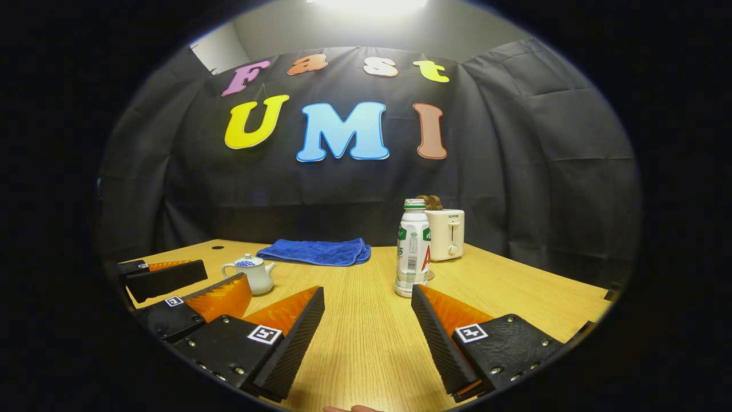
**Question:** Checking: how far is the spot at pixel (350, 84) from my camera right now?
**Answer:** 25.1 inches

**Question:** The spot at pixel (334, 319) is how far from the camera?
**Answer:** 8.7 inches

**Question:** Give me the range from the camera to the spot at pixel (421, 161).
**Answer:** 27.4 inches

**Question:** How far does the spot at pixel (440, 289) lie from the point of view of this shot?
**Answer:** 12.3 inches

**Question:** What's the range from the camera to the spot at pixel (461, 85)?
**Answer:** 27.3 inches

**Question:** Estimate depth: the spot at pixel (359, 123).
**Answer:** 25.1 inches

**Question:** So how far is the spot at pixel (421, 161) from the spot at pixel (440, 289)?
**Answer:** 22.2 inches

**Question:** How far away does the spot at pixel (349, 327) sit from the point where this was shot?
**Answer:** 7.9 inches

